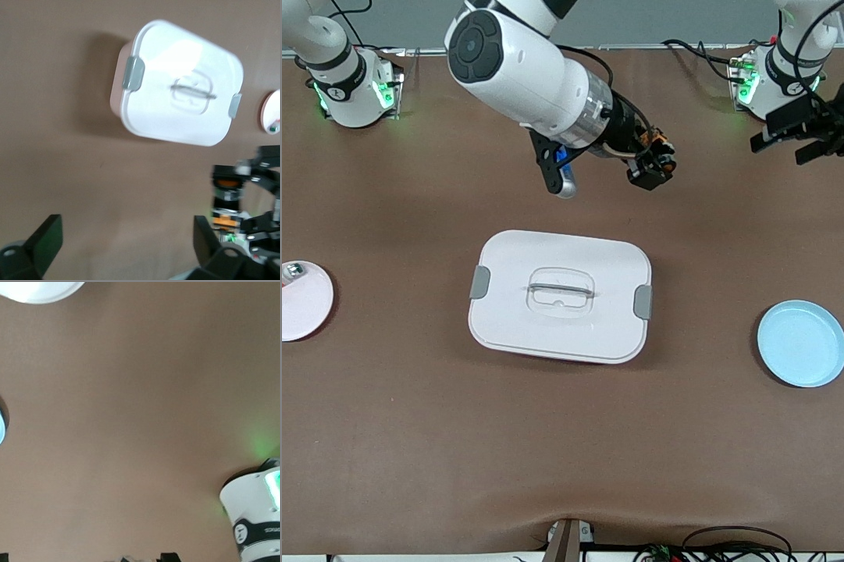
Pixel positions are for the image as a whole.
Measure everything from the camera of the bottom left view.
The picture puts pixel <12, 436> at a depth of 645 mm.
The picture puts pixel <23, 397> at a depth of 581 mm.
The picture puts pixel <167, 360> at a depth of 541 mm.
The picture puts pixel <203, 313> at a depth of 492 mm.
The picture puts pixel <141, 530> at a depth of 898 mm.
